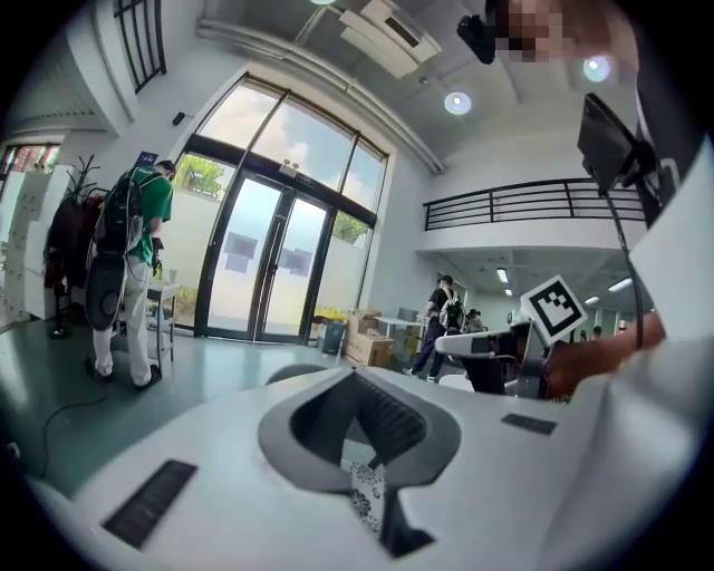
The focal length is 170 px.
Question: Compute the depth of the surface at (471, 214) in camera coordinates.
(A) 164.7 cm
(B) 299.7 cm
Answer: B

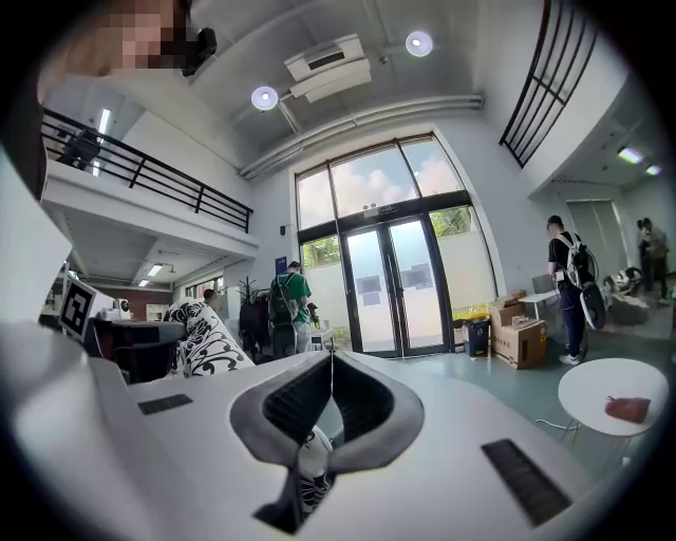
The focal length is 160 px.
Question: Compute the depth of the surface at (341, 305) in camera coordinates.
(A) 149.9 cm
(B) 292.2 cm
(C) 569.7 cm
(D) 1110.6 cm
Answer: B

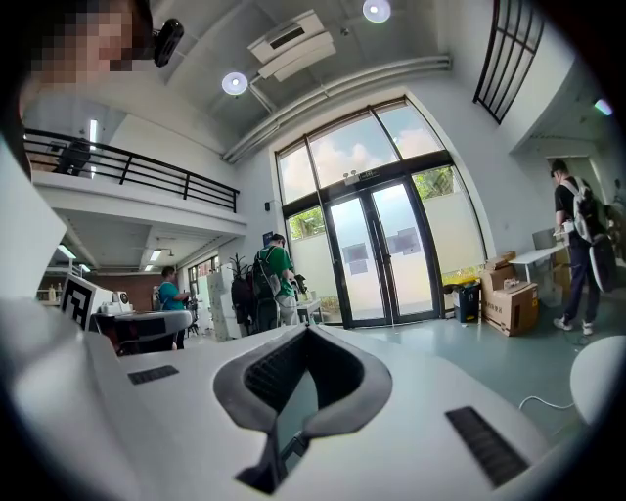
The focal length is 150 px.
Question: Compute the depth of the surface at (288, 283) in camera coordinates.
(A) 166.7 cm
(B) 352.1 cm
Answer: A

